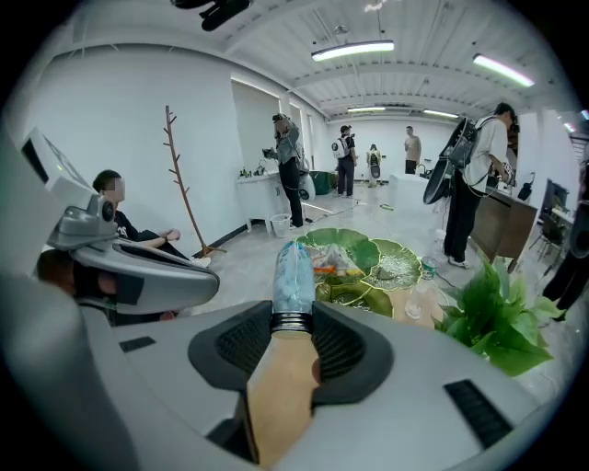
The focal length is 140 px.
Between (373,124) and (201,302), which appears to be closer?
(201,302)

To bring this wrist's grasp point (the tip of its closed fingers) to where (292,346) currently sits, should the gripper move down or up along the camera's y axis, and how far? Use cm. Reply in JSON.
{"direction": "down", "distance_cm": 25.2}

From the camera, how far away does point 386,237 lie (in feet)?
4.908

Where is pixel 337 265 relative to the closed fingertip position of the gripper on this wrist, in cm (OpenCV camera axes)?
(7.3, -0.6, 9.4)

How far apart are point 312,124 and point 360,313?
519.4 centimetres

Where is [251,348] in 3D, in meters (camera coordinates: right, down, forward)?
(-0.028, 0.077, 0.076)

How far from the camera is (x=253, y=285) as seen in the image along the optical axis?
113.5 cm

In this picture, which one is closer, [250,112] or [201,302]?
[201,302]

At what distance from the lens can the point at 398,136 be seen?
3.431 metres

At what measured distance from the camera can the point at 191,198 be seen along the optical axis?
4.686 feet

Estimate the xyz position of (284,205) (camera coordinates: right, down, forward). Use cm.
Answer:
(-13.0, -44.7, 216.9)

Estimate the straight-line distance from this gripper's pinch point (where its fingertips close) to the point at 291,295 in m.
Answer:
0.006

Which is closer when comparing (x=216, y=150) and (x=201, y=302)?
(x=201, y=302)

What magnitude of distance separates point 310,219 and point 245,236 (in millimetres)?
1027

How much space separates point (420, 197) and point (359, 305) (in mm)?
2749

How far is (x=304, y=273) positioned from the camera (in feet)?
0.383

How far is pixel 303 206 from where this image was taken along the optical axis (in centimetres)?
291.5

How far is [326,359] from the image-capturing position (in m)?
0.080

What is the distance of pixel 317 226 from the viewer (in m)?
1.995

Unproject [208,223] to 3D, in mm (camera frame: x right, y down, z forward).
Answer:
(-1114, -142, 1669)

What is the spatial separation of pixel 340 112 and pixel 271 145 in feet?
12.440

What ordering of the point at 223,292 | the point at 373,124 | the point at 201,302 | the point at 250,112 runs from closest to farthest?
the point at 201,302, the point at 223,292, the point at 250,112, the point at 373,124

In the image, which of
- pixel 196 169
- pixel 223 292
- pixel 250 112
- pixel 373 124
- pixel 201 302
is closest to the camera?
pixel 201 302

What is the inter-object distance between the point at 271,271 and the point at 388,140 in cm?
554.7

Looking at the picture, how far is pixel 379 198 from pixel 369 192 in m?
0.584

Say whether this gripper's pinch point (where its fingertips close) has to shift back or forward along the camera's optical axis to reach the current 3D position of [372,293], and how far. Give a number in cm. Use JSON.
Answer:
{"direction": "forward", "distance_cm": 29.5}

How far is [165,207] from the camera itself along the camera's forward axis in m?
1.182
